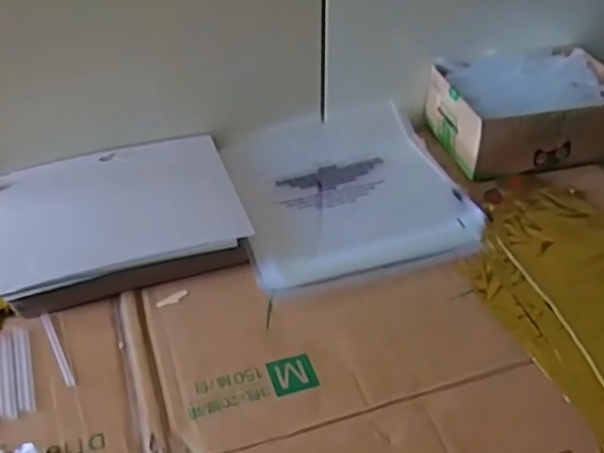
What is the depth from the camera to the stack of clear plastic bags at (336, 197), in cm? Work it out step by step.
Edges: (253, 263), (478, 207)
True span across the line of sight: about 23.2 cm
Span in the image = sqrt((478 - 253)^2 + (263 - 207)^2) = 232 px
Focal length: about 680 px
Distance = focal length * true span / span in the image = 680 * 23.2 / 232 = 68.0 cm
